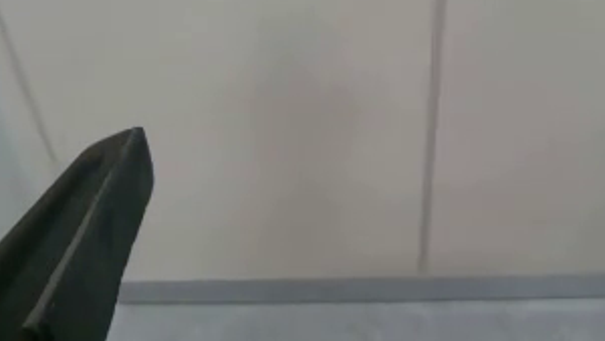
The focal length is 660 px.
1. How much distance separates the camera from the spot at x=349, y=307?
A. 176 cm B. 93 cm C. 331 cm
B. 93 cm
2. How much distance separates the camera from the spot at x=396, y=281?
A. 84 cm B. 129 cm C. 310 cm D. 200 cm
A. 84 cm
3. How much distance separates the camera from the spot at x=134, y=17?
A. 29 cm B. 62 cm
B. 62 cm
